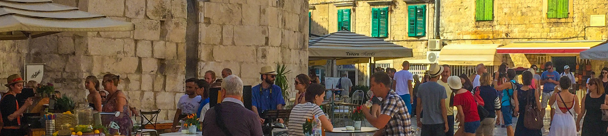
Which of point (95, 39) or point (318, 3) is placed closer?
point (95, 39)

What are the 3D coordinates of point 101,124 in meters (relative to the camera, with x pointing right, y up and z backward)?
(-1.86, -0.52, -7.84)

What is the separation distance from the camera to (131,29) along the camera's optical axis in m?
8.59

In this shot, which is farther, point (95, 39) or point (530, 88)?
point (95, 39)

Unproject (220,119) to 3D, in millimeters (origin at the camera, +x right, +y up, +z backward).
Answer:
(-603, -371, -6114)

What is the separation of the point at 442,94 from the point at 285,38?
637 centimetres

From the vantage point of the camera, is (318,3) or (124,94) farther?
(318,3)

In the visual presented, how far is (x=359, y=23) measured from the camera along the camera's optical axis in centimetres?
2937

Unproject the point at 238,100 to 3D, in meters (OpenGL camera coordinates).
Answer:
(-0.48, -0.24, -6.17)

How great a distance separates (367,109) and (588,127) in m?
2.64

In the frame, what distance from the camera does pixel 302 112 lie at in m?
7.44

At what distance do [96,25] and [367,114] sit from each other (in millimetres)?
2652

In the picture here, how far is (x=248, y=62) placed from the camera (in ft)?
44.7

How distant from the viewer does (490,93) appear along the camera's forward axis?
10.2 meters

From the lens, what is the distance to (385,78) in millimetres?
7642

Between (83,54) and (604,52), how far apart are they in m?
12.2

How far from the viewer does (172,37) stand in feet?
42.4

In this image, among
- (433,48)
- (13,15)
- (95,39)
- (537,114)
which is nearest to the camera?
(13,15)

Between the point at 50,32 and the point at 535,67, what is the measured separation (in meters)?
11.2

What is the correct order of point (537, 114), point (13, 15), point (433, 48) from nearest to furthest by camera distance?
point (13, 15), point (537, 114), point (433, 48)

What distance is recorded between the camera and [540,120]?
30.1 feet

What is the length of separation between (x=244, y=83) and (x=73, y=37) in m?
2.74

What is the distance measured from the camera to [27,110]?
8.71 metres
